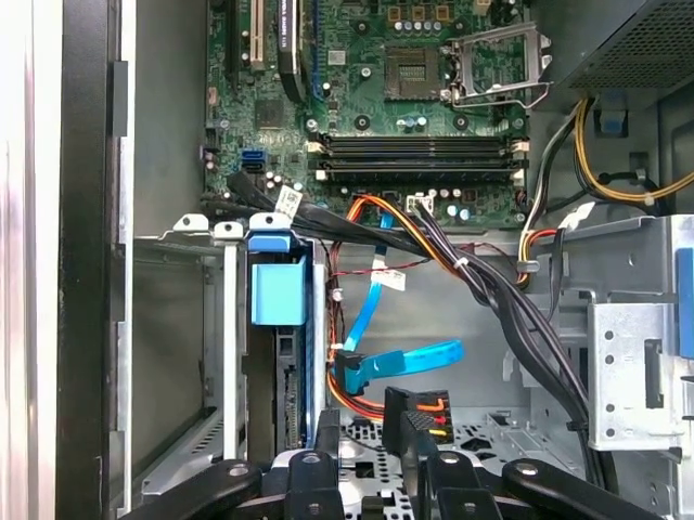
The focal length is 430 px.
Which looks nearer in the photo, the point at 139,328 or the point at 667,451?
the point at 667,451

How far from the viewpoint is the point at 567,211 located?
0.332 metres

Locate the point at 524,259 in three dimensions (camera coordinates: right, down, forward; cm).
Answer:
(12.6, -0.4, 30.0)

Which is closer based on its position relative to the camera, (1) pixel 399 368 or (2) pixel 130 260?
(2) pixel 130 260

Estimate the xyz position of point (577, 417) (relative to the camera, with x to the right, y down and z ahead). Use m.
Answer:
(0.112, 0.074, 0.206)

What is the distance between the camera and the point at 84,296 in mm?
168

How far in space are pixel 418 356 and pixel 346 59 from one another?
236 millimetres

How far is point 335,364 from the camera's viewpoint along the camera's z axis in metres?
0.249

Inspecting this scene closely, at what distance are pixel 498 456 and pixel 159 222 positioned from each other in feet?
0.807

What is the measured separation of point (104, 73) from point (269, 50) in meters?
0.185

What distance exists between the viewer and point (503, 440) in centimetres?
29.0

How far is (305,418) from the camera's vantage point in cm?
19.4

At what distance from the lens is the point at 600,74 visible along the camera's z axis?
275 millimetres

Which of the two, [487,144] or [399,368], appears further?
[487,144]

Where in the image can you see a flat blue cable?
(406,361)

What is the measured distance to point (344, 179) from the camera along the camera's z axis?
314 millimetres

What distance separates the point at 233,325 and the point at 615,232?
0.189 meters

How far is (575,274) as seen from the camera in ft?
0.838
